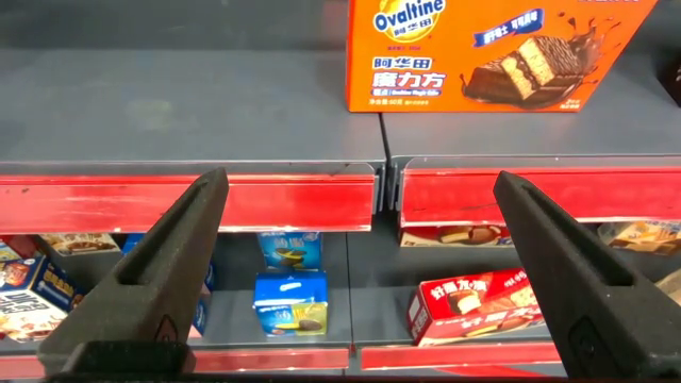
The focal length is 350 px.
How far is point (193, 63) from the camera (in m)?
0.286
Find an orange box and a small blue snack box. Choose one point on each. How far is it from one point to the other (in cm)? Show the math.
Orange box: pixel (483, 54), depth ≈ 22.0 cm
Small blue snack box: pixel (289, 296), depth ≈ 46.0 cm
Gap in the image plane ≈ 27.9 cm
Depth gap = 46.0 − 22.0 = 24.0 cm
Total distance = √(gap in the image plane² + depth gap²) = √(27.9² + 24.0²) = 36.8 cm
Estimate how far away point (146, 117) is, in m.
0.244
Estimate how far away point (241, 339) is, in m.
0.538
